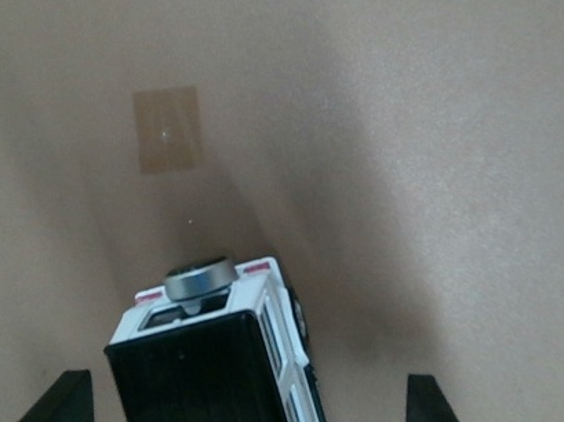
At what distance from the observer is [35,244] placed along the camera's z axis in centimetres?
19.2

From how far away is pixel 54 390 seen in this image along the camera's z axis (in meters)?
0.137

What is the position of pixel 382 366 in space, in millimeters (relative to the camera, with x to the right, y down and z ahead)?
(35, 54, 186)

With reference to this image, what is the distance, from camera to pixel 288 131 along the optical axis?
181 mm

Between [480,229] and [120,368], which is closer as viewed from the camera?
[120,368]

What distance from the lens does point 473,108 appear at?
0.577ft

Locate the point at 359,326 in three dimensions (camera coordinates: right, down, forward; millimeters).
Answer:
(27, 40, 185)

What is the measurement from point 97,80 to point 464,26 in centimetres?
12.6

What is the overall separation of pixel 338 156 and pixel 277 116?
2.5 cm

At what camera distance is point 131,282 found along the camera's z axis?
191 millimetres

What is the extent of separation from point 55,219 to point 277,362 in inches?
3.98

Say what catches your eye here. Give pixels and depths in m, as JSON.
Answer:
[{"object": "white jeep toy", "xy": [225, 406], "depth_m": 0.131}]

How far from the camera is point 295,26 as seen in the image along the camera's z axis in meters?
0.178

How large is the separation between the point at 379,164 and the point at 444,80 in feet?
0.116

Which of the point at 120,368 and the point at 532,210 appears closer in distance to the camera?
the point at 120,368

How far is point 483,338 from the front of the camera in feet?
0.600

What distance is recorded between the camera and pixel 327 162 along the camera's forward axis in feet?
0.595

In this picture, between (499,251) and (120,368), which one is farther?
(499,251)
